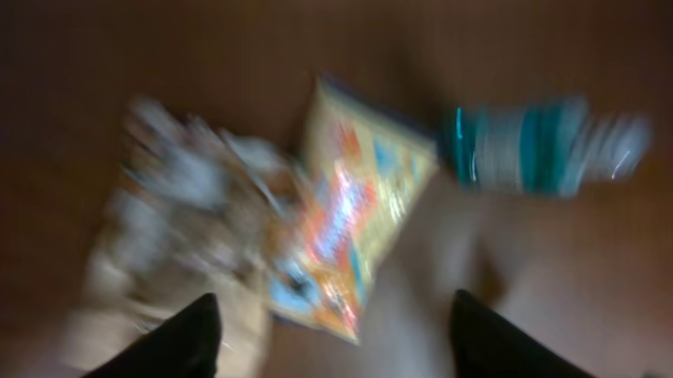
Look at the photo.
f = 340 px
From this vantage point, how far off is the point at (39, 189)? Around 29.1 cm.
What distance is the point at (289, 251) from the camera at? Around 32.8 cm.
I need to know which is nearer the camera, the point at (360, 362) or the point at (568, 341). The point at (360, 362).
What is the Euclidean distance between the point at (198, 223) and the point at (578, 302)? Around 52.9 cm.
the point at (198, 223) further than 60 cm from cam No.
